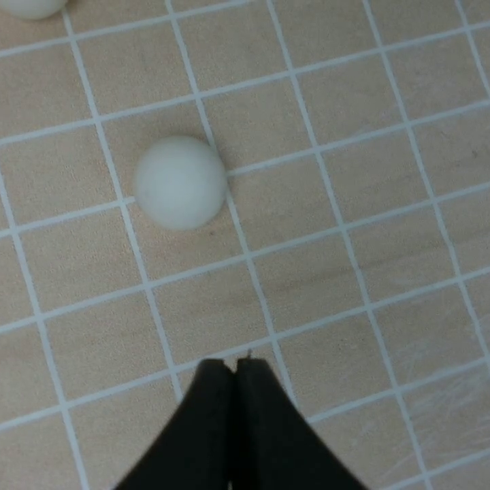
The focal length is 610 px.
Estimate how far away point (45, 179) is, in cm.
27.3
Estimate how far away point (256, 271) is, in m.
0.28
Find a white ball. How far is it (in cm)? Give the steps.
Location: (179, 172)
Edges: (181, 136), (181, 229)
Size in the image = 229 - 136 = 93 px
Physical size ≈ 3.9 cm
Depth = focal length * physical size / size in the image = 610 * 3.9 / 93 = 25.6 cm
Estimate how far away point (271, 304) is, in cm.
28.0
